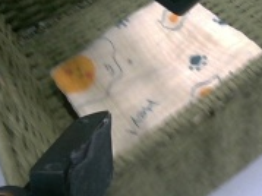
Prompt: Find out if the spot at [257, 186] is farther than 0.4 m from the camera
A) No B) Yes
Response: A

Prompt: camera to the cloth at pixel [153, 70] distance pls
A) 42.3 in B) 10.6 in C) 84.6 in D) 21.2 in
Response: B

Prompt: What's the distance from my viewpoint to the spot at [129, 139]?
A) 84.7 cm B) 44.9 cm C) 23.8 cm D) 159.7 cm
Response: C

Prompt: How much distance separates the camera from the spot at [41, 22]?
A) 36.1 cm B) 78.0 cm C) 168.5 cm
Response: A

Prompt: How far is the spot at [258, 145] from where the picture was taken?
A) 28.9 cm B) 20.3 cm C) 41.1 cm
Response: B

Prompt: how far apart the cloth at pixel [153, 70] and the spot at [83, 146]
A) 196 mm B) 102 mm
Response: A

